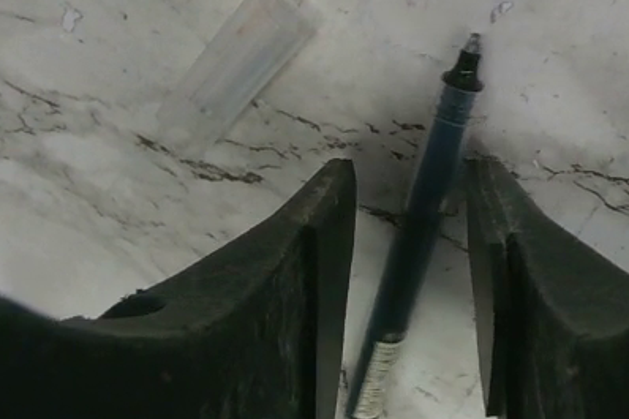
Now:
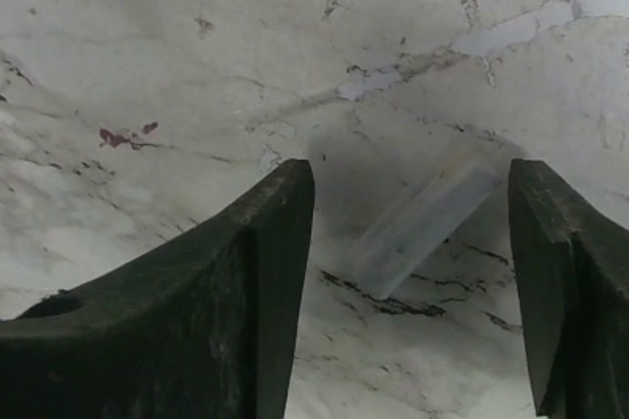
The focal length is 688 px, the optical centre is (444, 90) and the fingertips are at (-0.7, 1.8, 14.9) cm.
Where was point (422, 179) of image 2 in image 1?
[223, 38]
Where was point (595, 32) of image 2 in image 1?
out of view
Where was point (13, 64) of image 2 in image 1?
out of view
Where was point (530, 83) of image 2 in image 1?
out of view
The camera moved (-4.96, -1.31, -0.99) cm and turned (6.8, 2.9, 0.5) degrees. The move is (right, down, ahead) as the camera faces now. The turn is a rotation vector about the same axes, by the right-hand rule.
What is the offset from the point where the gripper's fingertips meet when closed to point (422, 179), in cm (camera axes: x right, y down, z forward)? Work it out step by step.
Match in image 1: (223, 38)
Lens distortion: small
With the camera's turn undone = (223, 38) rotated by (-6.8, -2.9, -0.5) degrees = (184, 122)
Disparity in x = 184 - 422 = -238 px
Pixels from centre = 184 - 444 = -260 px
Depth = (focal length * move right - pixels from centre * move ahead) / disparity = (688 * (-4.96) - (-260) * (-0.99)) / (-238) = (-3412.48 - 257.4) / (-238) = -3669.88 / (-238) = 15.4 cm
Right of the camera = (x - centre x) * depth / focal length = (422 - 444) * 15.4 / 688 = -0.5 cm
Down from the camera = (y - centre y) * depth / focal length = (179 - 90) * 15.4 / 688 = 2.0 cm
Offset = (right, down, depth) - fingertips = (-0.5, 2.0, 15.4) - (-0.7, 1.8, 14.9) = (0.2, 0.2, 0.5) cm
Between the fingers? yes
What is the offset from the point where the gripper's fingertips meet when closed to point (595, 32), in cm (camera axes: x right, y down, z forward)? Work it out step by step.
Match in image 1: out of view, so can't triangulate
Depth ≈ 14.5 cm
Right of the camera = (x - centre x) * depth / focal length = (595 - 444) * 14.5 / 688 = 3.2 cm
Down from the camera = (y - centre y) * depth / focal length = (32 - 90) * 14.5 / 688 = -1.2 cm
Offset = (right, down, depth) - fingertips = (3.2, -1.2, 14.5) - (-0.7, 1.8, 14.9) = (3.9, -3.0, -0.4) cm
Between the fingers? no
